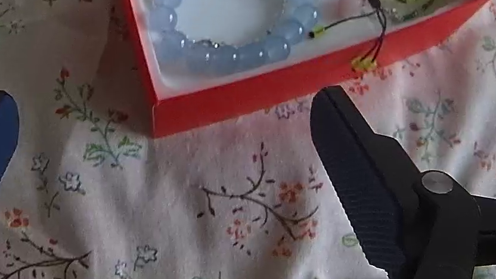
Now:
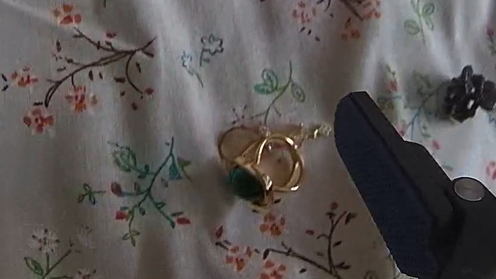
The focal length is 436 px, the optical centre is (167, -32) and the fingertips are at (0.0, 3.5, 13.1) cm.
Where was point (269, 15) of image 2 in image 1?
[204, 230]
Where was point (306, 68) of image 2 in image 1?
[234, 278]
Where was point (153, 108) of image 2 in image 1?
out of view
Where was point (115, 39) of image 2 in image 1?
[56, 246]
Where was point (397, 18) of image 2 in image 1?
[335, 234]
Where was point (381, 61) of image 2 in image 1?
[310, 275]
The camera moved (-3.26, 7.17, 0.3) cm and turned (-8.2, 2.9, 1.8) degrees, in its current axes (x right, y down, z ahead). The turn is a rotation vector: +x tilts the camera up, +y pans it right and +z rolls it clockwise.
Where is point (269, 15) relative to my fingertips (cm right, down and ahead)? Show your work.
In image 1: (204, 230)
Lens distortion: too large to triangulate
Depth by eye ≈ 18.1 cm
Right of the camera = (x - centre x) × depth / focal length = (269 - 167) × 18.1 / 436 = 4.2 cm
Down from the camera = (y - centre y) × depth / focal length = (15 - (-32)) × 18.1 / 436 = 2.0 cm
Offset = (right, down, depth) - fingertips = (4.2, 2.0, 18.1) - (0.0, 3.5, 13.1) = (4.2, -1.5, 5.0) cm
Would the fingertips close on that exact spot? no
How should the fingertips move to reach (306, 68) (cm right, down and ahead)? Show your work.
In image 1: (234, 278)
Lens distortion: too large to triangulate
Depth by eye ≈ 17.2 cm
Right of the camera ≈ 5.8 cm
Down from the camera ≈ 4.2 cm
Offset = (right, down, depth) - fingertips = (5.8, 4.2, 17.2) - (0.0, 3.5, 13.1) = (5.8, 0.7, 4.1) cm
Would the fingertips close on that exact spot? no
